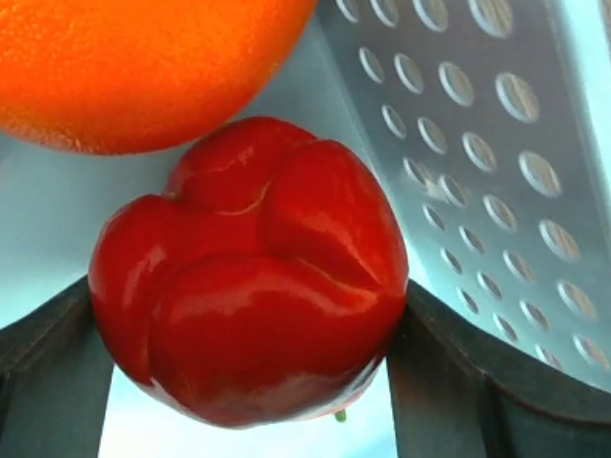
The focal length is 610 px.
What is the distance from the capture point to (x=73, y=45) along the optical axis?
0.080m

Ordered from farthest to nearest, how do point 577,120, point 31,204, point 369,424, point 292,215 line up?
point 369,424 > point 31,204 > point 292,215 > point 577,120

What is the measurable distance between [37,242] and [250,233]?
0.221ft

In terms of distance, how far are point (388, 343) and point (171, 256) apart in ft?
0.148

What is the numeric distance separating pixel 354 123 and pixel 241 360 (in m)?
0.080

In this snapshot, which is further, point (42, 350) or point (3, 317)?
point (3, 317)

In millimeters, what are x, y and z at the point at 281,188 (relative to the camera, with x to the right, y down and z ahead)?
(-5, -7, 111)

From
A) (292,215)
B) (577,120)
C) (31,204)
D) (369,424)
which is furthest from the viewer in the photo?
(369,424)

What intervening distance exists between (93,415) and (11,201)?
2.20 inches

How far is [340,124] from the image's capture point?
0.162 meters

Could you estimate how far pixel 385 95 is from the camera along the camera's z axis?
13.9cm

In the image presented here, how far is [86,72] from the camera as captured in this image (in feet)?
0.270

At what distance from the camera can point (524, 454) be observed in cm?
7.1

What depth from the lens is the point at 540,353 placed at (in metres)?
0.150

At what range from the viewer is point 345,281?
10.9 centimetres

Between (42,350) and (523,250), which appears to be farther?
(523,250)

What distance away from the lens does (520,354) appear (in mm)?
98

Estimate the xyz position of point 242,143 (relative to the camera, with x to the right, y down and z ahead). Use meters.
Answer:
(-0.012, -0.016, 0.117)

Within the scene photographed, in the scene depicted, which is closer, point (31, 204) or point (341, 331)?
point (341, 331)

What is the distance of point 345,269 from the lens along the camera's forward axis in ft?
0.357

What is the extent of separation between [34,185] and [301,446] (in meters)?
0.120

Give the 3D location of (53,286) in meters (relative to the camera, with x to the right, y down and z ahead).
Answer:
(-0.065, 0.015, 0.152)

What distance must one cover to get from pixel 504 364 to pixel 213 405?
5.1cm
